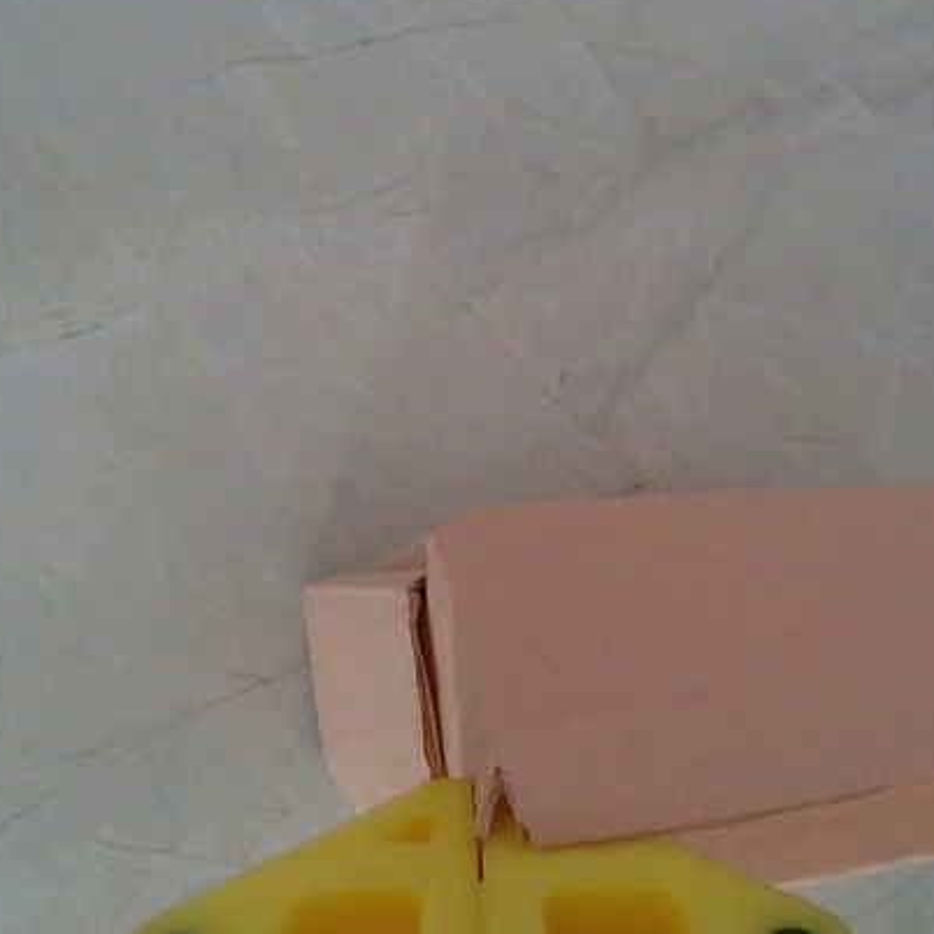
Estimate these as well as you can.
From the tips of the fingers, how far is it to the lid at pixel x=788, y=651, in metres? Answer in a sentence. The straight-line distance between the gripper tips and the lid at pixel x=788, y=651 is 0.036 metres.
